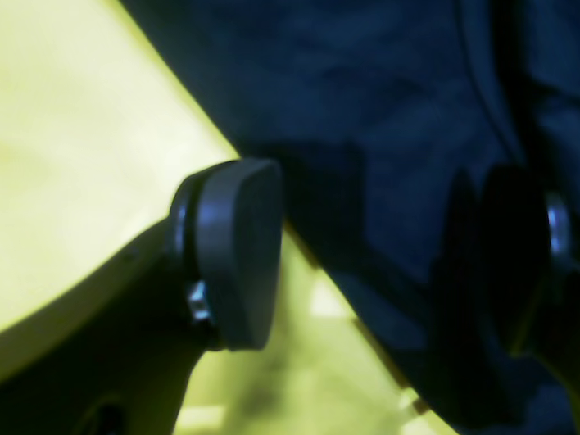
(1) What's farther from the viewpoint: the point at column 561, row 266 or the point at column 7, row 214?
Solution: The point at column 7, row 214
(2) From this vantage point, how far off is the point at column 256, row 28 (mm)?
Solution: About 133mm
(3) Distance between the point at column 561, row 266 and the point at column 298, row 180 please
Measure in mm.
Solution: About 74mm
(4) How far off is the point at column 298, row 180 from whoever took this picture (mm)?
Solution: About 127mm
(5) Range to the point at column 332, row 145 (mm)?
Solution: About 125mm
(6) From the camera, how far is the point at column 334, row 90 (mm)?
Solution: About 122mm
(7) Camera-to-point at column 293, row 291 range (mm)?
Solution: About 139mm
